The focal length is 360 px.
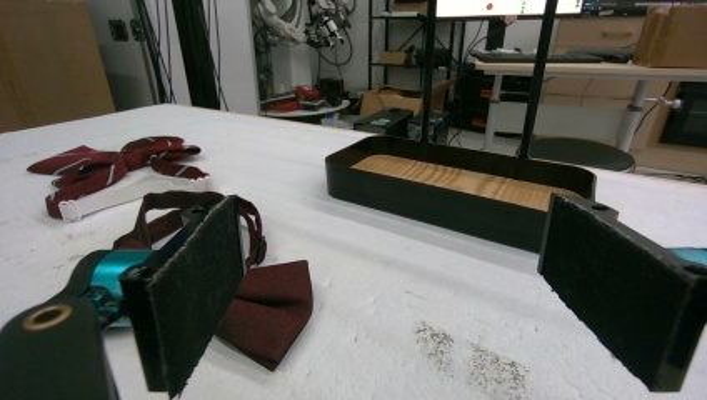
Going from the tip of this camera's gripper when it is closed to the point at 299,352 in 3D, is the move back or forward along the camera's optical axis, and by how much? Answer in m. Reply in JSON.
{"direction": "forward", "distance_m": 0.051}

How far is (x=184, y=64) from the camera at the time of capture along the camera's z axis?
53.20 inches

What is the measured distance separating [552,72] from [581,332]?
1314mm

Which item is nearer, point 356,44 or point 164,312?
point 164,312

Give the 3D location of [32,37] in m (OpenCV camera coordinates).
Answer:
(-1.323, -0.666, 1.486)

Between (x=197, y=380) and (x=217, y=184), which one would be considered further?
(x=217, y=184)

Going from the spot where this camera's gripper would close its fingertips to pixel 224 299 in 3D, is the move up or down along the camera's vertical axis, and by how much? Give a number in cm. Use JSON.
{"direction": "down", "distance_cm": 1.8}

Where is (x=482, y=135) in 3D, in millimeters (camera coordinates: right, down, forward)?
(964, -473, 2705)

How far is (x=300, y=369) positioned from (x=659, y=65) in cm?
151.9

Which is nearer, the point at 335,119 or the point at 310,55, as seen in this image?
the point at 335,119

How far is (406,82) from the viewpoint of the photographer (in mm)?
3222

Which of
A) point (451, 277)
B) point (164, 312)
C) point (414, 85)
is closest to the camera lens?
point (164, 312)

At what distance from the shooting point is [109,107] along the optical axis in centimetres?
178.7

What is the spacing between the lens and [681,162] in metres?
2.020

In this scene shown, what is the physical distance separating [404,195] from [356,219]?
0.040m

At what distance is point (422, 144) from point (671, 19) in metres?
1.278

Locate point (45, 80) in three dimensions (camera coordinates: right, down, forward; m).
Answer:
(-1.333, -0.513, 1.558)

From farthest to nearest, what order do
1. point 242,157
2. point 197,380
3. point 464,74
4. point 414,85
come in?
point 414,85
point 464,74
point 242,157
point 197,380

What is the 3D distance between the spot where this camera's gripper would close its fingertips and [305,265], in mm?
90

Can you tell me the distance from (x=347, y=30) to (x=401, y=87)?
72.1 cm

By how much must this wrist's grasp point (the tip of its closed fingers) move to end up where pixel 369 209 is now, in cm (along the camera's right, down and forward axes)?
(0.4, 0.1, 17.7)

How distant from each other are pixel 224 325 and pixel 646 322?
0.152 meters

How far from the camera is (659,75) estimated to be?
1124mm

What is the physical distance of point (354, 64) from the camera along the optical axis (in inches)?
134.94

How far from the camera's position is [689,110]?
192.9cm

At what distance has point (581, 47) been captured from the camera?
6.739 feet

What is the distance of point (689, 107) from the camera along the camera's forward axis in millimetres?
1926
